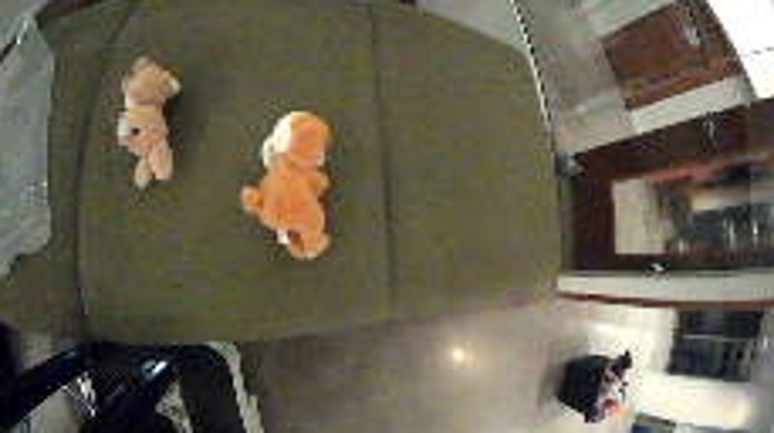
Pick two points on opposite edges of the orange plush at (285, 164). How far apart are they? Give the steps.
Actual size ≈ 17.3 cm
Opposite edges: (285, 116), (285, 245)
Size in pixels = 245 - 116 = 129 px
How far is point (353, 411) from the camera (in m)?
0.852
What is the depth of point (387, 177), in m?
0.455
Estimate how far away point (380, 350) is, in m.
0.914
